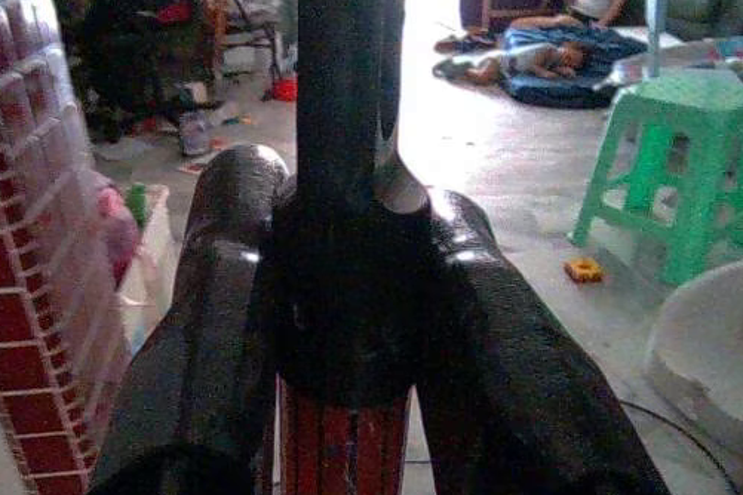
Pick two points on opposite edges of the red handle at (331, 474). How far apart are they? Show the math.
True size ≈ 1.9 cm
Edge pixels: (282, 474), (401, 474)
Size in the image = 401 - 282 = 119 px
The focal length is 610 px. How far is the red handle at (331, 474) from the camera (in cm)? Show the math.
Distance = focal length * true size / size in the image = 610 * 1.9 / 119 = 9.7 cm
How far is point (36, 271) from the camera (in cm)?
45.9
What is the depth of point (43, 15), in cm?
52.8
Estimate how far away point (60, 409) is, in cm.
51.4
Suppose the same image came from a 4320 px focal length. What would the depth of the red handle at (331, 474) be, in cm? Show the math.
Distance = focal length * true size / size in the image = 4320 * 1.9 / 119 = 69.0 cm
